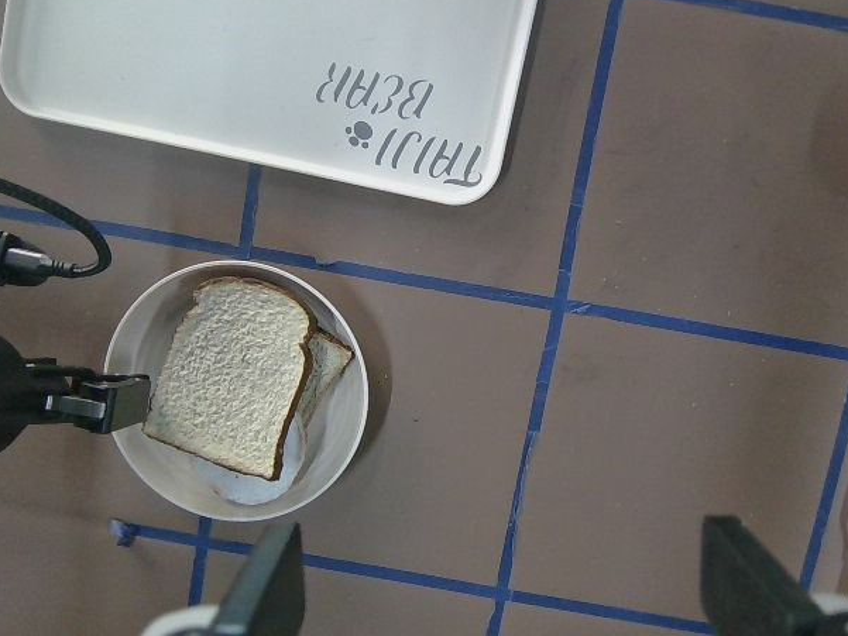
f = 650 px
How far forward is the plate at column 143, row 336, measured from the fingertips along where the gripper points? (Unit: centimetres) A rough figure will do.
34 cm from the fingertips.

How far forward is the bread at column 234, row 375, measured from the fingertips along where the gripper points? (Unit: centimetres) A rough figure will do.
32 cm from the fingertips.

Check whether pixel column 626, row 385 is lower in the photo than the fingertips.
No.

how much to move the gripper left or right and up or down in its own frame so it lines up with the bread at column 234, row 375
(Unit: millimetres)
It's 170 mm to the left and 29 mm down in the gripper's frame.

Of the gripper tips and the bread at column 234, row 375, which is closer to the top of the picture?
The bread at column 234, row 375 is nearer the top of the picture than the gripper tips.

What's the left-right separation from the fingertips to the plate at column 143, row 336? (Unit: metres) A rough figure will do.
It's 0.25 m to the left.

